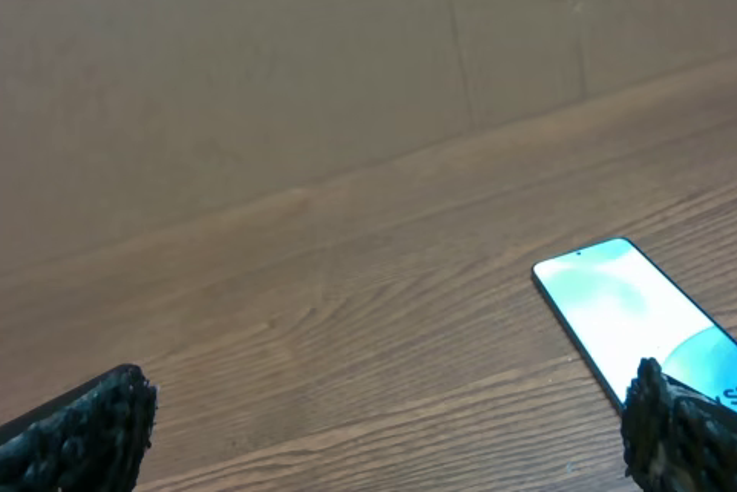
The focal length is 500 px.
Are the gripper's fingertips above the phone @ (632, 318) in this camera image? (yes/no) No.
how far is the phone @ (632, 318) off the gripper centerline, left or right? Right: 14.3 centimetres.
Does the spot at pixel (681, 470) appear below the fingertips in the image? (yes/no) Yes.
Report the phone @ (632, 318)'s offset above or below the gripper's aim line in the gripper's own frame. Down: 11.5 centimetres.
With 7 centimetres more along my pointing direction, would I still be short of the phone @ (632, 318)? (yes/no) Yes.
